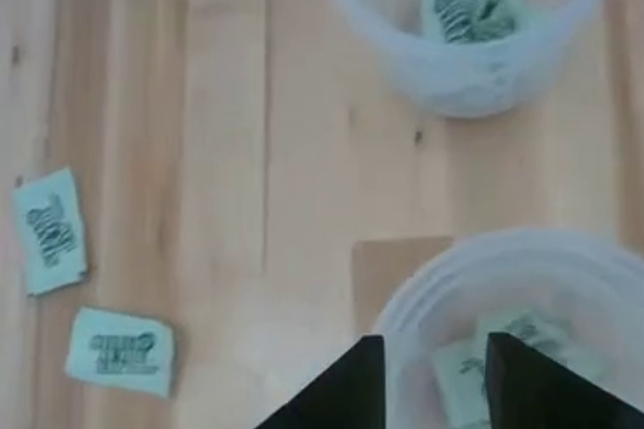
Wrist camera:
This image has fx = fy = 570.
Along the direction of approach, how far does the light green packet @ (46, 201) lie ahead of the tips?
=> Approx. 7.4 inches.
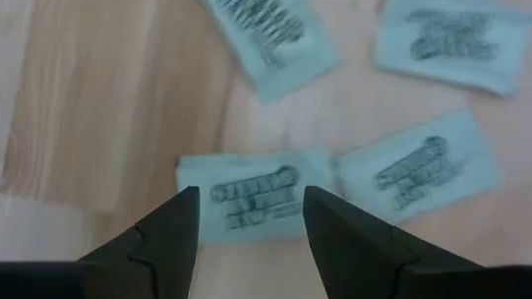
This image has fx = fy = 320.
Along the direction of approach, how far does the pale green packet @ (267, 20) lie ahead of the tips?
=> Approx. 1.5 inches.
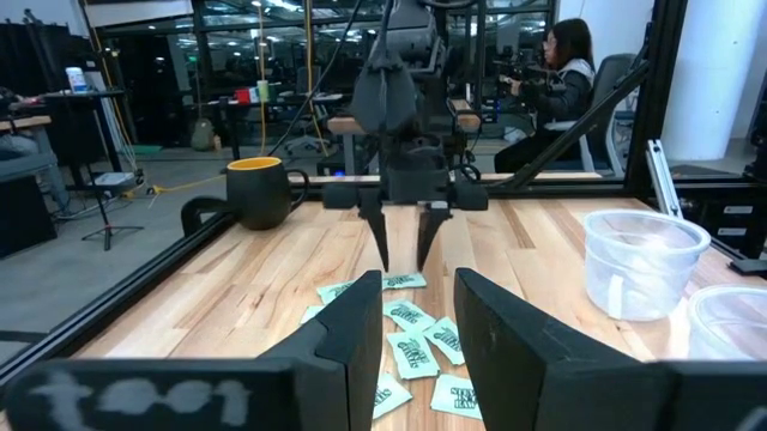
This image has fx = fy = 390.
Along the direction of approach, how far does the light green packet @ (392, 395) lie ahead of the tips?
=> Approx. 5.6 inches.
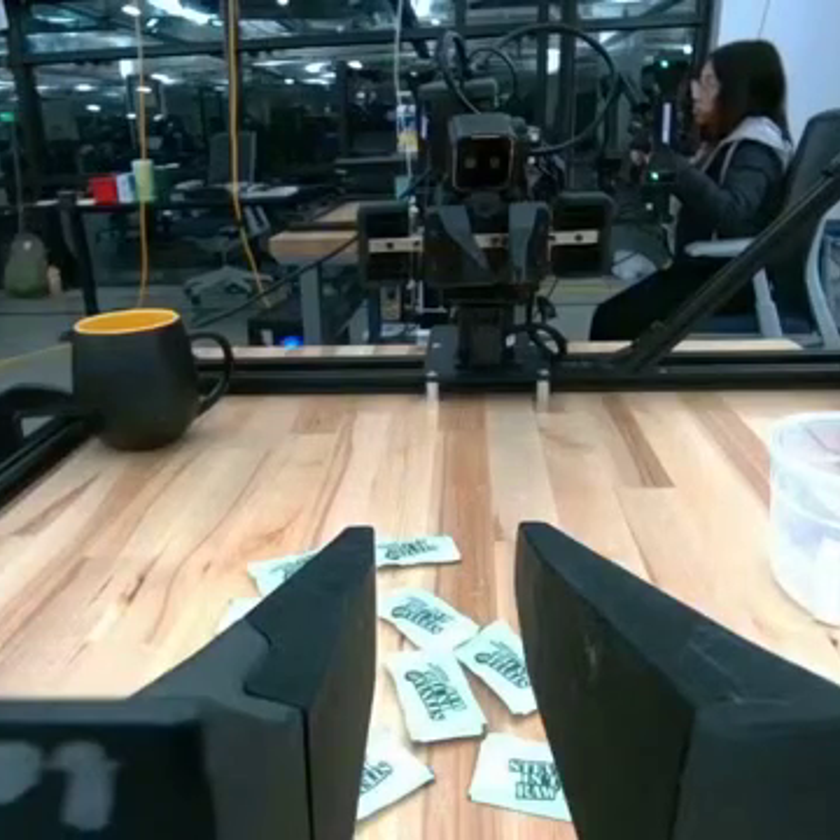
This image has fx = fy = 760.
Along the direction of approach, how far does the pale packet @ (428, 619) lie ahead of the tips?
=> Approx. 9.8 inches.
